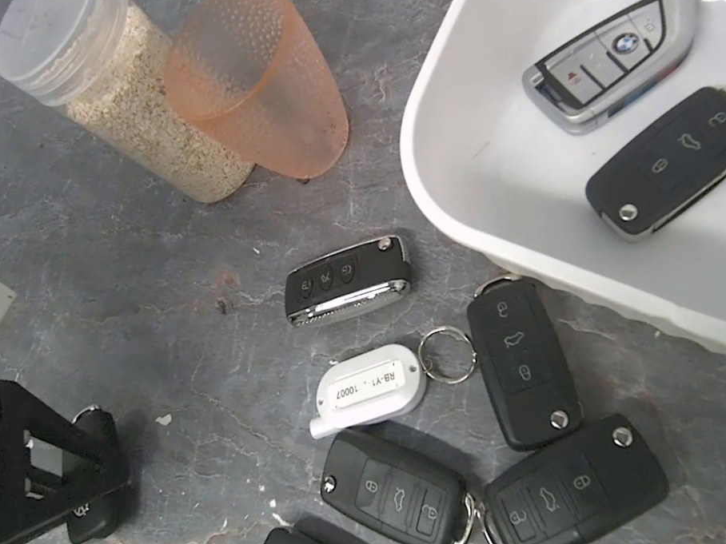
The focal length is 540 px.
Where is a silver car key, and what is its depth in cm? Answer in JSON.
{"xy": [585, 81], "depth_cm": 23.9}
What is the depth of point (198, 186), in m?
0.320
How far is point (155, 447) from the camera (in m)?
0.306
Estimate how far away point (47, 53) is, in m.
0.232
